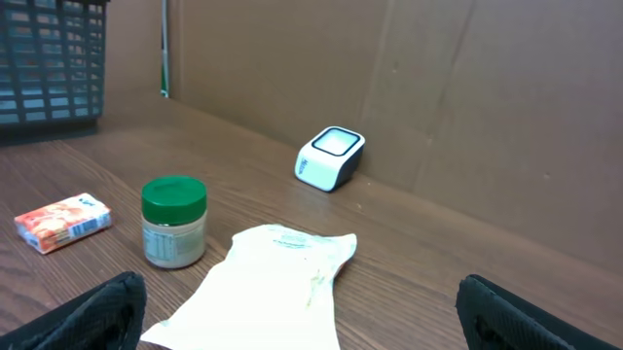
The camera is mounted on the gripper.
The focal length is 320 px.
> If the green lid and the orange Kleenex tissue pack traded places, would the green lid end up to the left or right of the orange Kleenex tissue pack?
Left.
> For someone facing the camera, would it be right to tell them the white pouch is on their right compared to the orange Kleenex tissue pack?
No.
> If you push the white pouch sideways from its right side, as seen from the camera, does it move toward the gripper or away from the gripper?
Away from the gripper.
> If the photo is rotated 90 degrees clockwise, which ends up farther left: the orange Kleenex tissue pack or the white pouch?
The white pouch.
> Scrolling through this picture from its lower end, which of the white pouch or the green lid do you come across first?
The white pouch.
